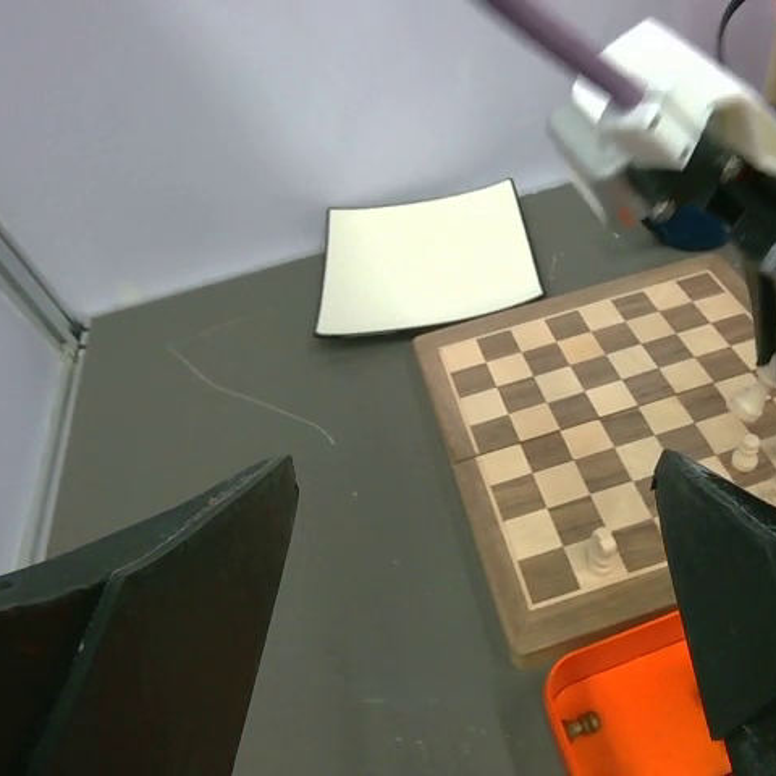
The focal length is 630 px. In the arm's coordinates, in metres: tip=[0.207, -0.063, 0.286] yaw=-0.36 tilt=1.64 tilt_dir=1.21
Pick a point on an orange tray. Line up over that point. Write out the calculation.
Orange tray: pixel (631, 678)
Where the gripper would land: (544, 768)
Gap right in the image ≈ 0.053 m
Gap up in the image ≈ 0.044 m
Image right, in the arm's axes = (cos(yaw), sin(yaw)) = (cos(-0.36), sin(-0.36)) = (0.936, -0.352)
Image up, in the arm's axes = (-sin(yaw), cos(yaw)) = (0.352, 0.936)
Move = gap right * image right + gap up * image up = 0.053 * (0.936, -0.352) + 0.044 * (0.352, 0.936) = (0.065, 0.023) m
Goal = tip + move = (0.207, -0.063) + (0.065, 0.023) = (0.272, -0.040) m
Length of the move = sqrt(0.065^2 + 0.023^2) = 0.069 m
Lined up already (within 0.02 m)? 0.069 >= 0.02, so no
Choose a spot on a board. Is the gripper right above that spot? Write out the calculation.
Board: pixel (563, 395)
Where the gripper would land: (544, 768)
Gap right in the image ≈ 0.032 m
Gap up in the image ≈ 0.245 m
Image right, in the arm's axes = (cos(yaw), sin(yaw)) = (cos(-0.36), sin(-0.36)) = (0.936, -0.352)
Image up, in the arm's axes = (-sin(yaw), cos(yaw)) = (0.352, 0.936)
Move = gap right * image right + gap up * image up = 0.032 * (0.936, -0.352) + 0.245 * (0.352, 0.936) = (0.116, 0.218) m
Goal = tip + move = (0.207, -0.063) + (0.116, 0.218) = (0.323, 0.155) m
Length of the move = sqrt(0.116^2 + 0.218^2) = 0.247 m
Lined up (within 0.02 m)? 0.247 >= 0.02, so no
